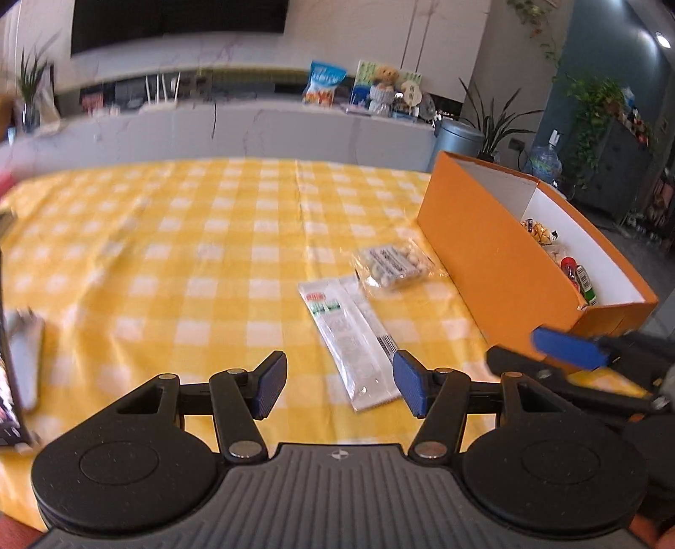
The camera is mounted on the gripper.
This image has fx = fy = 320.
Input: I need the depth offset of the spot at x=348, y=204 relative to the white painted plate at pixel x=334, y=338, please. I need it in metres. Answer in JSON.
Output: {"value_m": null}
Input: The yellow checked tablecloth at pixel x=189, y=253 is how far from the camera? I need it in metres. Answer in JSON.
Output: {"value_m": 0.313}
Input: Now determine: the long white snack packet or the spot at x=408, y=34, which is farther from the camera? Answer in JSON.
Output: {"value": "spot at x=408, y=34"}
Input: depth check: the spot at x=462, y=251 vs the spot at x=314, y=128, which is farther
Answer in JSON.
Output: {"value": "spot at x=314, y=128"}
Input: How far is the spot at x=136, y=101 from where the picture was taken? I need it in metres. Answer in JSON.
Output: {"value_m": 1.214}
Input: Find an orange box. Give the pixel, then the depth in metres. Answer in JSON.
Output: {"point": [498, 262], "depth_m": 0.274}
